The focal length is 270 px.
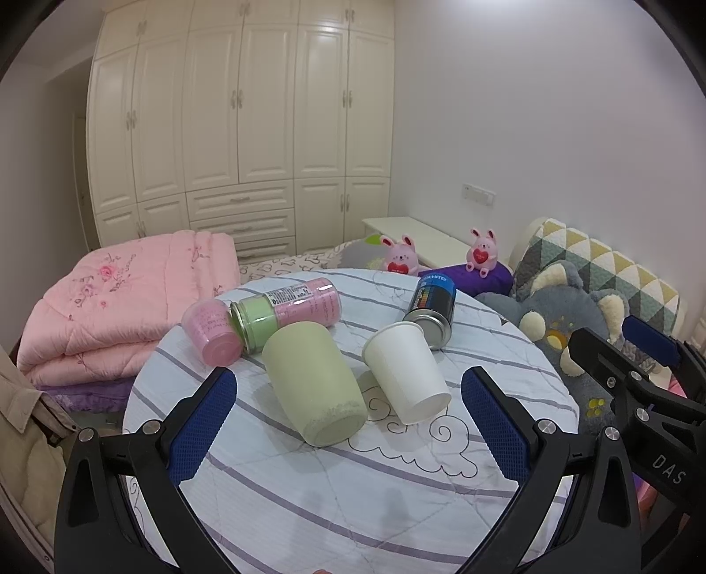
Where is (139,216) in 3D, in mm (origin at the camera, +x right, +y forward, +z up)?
(-1473, 1462, 534)

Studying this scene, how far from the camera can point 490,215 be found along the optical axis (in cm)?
124.2

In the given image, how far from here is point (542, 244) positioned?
2.670 ft

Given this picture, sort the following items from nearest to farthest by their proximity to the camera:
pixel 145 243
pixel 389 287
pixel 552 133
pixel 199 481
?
pixel 199 481 < pixel 389 287 < pixel 552 133 < pixel 145 243

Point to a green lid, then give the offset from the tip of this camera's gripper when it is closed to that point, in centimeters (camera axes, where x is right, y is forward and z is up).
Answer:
(258, 322), offset (-10.2, 17.1, 0.0)

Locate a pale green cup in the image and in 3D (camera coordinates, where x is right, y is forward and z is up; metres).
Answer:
[313, 380], at (-0.028, 0.217, -0.074)

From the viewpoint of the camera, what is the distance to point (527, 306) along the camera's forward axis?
732 millimetres

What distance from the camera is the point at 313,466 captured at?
200mm

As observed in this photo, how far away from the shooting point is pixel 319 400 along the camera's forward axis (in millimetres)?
204

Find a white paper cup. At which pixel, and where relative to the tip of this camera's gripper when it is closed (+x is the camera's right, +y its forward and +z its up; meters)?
[406,373], offset (0.054, 0.107, -0.040)

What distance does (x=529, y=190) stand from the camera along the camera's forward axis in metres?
0.976

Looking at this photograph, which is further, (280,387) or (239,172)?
(239,172)

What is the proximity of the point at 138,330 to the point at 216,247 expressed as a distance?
73.5cm

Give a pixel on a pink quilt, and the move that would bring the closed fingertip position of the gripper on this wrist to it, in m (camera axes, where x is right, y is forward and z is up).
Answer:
(119,296), offset (-0.785, 0.563, 0.018)

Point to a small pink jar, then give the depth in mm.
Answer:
[212, 329], 283 mm

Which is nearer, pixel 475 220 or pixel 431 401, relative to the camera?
pixel 431 401

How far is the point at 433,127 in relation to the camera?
1471 mm

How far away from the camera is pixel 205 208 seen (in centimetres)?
166.2

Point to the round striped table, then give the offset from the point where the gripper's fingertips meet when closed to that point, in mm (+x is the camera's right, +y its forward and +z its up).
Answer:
(353, 495), offset (5, 46, -131)

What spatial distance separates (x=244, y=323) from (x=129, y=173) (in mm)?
1907

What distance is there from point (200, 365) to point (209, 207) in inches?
67.94

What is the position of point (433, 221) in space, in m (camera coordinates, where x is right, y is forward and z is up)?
(0.571, 1.714, 0.467)

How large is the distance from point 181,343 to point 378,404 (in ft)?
0.902
